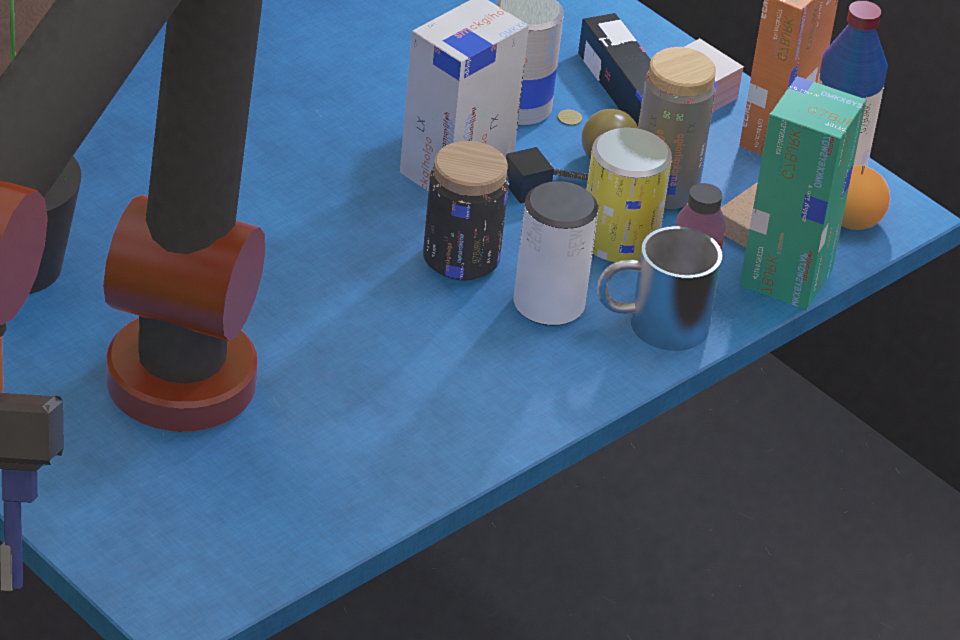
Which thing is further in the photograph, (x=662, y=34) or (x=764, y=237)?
(x=662, y=34)

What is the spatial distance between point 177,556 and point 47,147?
0.458 metres

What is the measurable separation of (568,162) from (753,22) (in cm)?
61.5

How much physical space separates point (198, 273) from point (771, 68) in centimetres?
68.4

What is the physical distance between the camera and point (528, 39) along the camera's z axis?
10.105 ft

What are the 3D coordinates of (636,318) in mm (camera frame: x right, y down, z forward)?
(142, -1, 2917)

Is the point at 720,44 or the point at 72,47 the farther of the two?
the point at 720,44

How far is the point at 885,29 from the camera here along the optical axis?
3496 mm

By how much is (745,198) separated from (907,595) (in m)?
0.702

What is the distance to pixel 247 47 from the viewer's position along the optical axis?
260.9 centimetres

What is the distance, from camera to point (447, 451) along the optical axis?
2.784 metres

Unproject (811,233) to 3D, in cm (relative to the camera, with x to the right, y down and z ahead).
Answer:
(30.2, -7.9, 291.8)

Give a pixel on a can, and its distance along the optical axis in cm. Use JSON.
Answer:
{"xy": [627, 190], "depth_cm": 294.0}

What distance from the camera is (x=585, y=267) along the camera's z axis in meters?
2.892

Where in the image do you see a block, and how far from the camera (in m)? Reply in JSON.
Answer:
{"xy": [527, 171], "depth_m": 3.042}

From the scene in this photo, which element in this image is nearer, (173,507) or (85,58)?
(85,58)

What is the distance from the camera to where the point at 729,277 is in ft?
9.842

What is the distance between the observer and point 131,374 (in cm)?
277.3

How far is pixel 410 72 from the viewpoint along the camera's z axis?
299.9 cm
